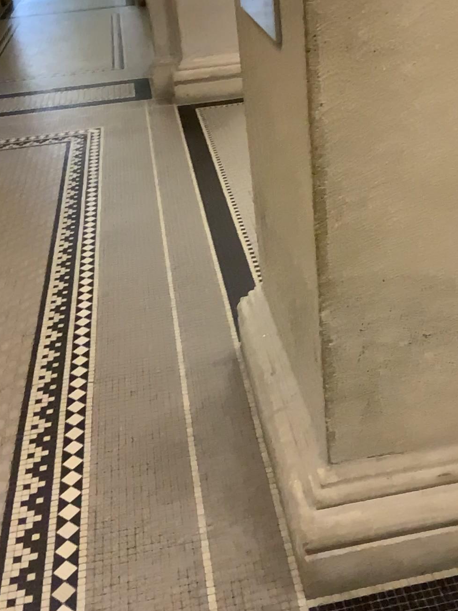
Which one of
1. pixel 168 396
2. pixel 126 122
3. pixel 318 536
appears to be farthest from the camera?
pixel 126 122

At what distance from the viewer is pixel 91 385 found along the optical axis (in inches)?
98.6

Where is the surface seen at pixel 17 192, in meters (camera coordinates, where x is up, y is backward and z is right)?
(0.61, -4.03, -1.13)

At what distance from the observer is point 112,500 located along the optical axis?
2067mm

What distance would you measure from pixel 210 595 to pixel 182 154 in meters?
2.94

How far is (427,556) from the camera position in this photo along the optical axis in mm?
1749

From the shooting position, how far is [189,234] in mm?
3370

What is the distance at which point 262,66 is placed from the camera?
61.1 inches

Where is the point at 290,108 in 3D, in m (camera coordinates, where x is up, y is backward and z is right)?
(0.39, -1.45, 0.12)

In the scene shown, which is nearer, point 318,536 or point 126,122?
point 318,536

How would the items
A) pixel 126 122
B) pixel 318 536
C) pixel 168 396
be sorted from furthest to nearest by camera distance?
pixel 126 122 > pixel 168 396 > pixel 318 536

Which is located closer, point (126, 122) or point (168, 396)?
point (168, 396)

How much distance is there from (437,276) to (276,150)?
0.47 metres

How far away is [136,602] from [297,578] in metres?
0.38

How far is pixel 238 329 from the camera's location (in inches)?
105

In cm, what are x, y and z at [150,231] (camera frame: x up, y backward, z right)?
(34, -346, -36)

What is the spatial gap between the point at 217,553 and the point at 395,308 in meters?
0.80

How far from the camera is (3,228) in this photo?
3.65 m

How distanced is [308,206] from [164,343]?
1414mm

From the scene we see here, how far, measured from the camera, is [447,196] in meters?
1.38

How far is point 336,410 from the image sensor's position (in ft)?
5.40

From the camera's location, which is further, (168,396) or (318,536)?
(168,396)

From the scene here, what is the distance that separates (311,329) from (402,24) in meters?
0.62
